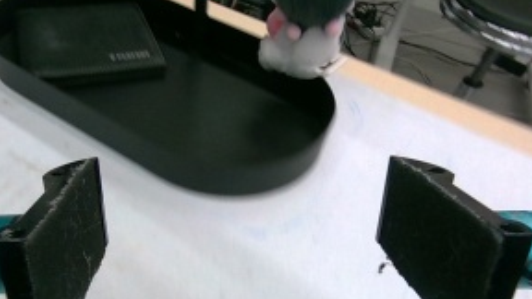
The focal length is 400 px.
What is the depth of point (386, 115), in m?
0.330
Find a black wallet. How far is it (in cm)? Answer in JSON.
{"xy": [87, 43], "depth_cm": 33.0}
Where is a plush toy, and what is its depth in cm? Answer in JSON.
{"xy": [302, 43], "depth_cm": 27.4}
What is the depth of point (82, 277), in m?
0.093
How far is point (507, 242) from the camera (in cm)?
7.2
